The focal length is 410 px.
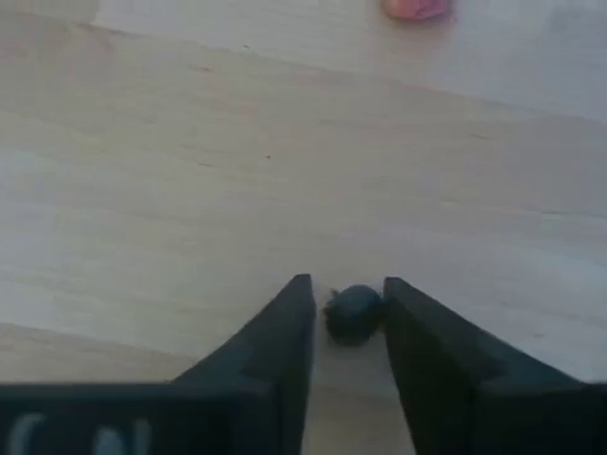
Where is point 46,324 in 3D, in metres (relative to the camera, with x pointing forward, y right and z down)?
(0.101, -0.063, 0.024)

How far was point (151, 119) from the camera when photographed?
0.119 meters

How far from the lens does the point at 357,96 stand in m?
0.124

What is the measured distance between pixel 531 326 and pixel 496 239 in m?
0.025

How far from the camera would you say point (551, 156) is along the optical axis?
0.396 feet

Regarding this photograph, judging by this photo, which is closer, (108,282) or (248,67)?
(108,282)

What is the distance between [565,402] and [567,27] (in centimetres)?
14.3

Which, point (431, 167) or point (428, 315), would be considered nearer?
point (428, 315)

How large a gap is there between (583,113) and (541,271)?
0.184 ft

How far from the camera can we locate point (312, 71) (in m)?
0.126

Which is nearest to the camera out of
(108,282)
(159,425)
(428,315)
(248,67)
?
(159,425)

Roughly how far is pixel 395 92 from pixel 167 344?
0.316 feet

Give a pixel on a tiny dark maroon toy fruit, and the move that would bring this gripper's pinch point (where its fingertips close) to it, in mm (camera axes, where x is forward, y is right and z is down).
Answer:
(353, 311), offset (-11, -3, 1)

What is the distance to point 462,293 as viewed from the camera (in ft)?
0.348

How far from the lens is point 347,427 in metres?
0.094

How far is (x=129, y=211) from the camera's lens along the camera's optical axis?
0.363 ft

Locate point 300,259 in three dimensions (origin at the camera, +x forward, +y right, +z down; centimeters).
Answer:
(10.5, -0.1, 0.8)

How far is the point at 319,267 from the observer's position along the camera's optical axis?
0.105m
